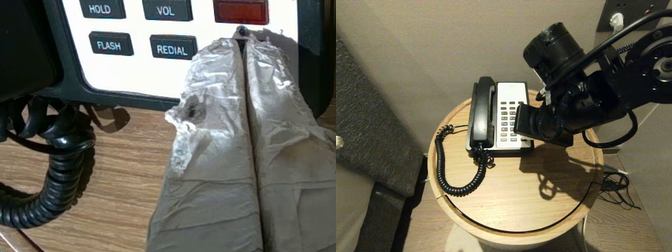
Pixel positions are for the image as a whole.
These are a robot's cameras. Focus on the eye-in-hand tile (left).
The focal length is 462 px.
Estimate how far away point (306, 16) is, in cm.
11.4
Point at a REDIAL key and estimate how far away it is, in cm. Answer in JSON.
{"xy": [172, 50], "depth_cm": 13.4}
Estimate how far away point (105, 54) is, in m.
0.146
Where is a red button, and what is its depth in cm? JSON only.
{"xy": [240, 10], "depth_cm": 11.9}
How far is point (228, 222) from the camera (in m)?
0.074
